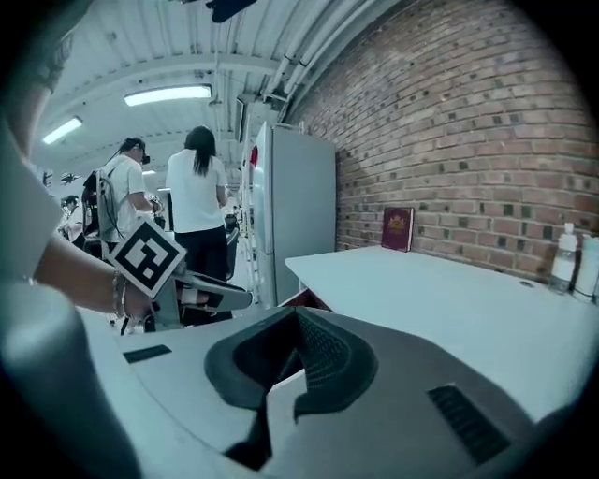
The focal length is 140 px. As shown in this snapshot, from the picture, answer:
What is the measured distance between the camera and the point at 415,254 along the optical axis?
58.0 centimetres

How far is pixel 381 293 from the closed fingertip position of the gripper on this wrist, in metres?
0.288

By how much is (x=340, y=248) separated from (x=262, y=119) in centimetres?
249.0

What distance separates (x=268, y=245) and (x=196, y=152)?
75.4 centimetres

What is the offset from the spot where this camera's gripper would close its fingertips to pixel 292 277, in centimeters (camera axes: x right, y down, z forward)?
(-3.2, 23.4, 88.0)

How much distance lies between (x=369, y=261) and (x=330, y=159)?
0.828m

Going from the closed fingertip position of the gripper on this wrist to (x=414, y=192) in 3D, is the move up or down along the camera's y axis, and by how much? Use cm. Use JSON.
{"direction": "up", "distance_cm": 28.0}

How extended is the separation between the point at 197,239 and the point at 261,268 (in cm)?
51.7

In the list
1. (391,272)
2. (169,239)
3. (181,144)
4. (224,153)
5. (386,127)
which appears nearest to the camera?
(169,239)

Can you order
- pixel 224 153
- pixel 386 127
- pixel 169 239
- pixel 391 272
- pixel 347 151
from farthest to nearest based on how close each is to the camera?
pixel 224 153
pixel 347 151
pixel 386 127
pixel 391 272
pixel 169 239

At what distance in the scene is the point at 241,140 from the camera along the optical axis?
109.63 inches

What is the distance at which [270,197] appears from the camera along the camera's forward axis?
851mm

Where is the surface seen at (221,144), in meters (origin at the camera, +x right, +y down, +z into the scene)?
(-2.024, -2.456, 3.101)

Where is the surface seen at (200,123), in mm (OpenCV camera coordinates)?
(-2084, -2455, 2193)

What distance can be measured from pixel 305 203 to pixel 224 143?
367.4cm

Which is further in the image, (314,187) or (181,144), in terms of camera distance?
(181,144)

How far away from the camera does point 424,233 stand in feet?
1.817

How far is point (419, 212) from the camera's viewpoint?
0.566 metres

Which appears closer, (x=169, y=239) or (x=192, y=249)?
(x=169, y=239)

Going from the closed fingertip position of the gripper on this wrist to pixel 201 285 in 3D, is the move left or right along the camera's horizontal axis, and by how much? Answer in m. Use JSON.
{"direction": "left", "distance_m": 0.112}

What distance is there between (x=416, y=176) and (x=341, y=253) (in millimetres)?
549

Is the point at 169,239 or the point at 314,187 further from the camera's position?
the point at 314,187

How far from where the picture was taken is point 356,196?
37.60 inches

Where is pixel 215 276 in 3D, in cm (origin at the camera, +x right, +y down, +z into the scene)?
(-60.8, 29.2, 94.8)

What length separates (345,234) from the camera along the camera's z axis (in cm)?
108.9

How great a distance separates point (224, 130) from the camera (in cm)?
265.7

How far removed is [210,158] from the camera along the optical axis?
745 millimetres
